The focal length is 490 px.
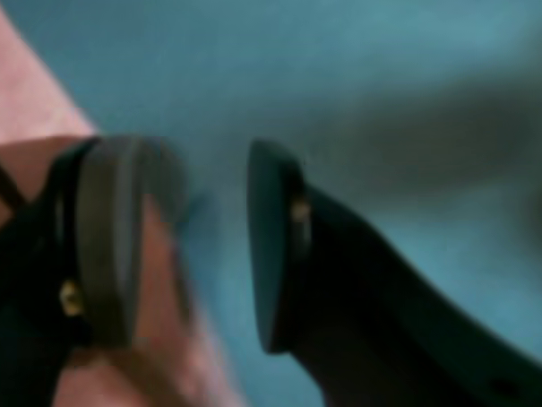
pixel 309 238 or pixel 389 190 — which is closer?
pixel 309 238

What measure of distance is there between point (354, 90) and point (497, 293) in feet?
0.279

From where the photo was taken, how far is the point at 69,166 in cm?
8.5

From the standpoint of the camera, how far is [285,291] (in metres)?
0.091

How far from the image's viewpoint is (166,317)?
13.2 centimetres

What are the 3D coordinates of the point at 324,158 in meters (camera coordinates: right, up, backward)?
(0.015, 0.013, -0.144)

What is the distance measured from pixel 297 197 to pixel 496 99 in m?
0.103

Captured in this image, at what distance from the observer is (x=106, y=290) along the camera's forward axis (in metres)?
0.083

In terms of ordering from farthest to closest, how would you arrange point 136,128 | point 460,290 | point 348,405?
point 460,290 → point 136,128 → point 348,405

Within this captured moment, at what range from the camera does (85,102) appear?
4.57 inches

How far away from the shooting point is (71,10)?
0.112 metres

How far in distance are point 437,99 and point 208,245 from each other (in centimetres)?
8.1

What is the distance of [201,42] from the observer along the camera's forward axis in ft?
0.411

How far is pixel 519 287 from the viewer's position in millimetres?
178

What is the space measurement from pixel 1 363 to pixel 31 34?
0.079 m

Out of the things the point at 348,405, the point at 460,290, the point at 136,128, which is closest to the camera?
the point at 348,405

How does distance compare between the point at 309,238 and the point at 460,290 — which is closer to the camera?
the point at 309,238

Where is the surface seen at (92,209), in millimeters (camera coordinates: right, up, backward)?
(-31, -1, -82)

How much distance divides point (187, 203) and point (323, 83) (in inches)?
1.98

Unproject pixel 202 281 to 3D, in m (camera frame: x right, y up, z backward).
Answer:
(-0.019, -0.022, -0.135)

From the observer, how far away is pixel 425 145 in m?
0.156

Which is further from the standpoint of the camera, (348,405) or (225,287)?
(225,287)

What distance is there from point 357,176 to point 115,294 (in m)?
0.087
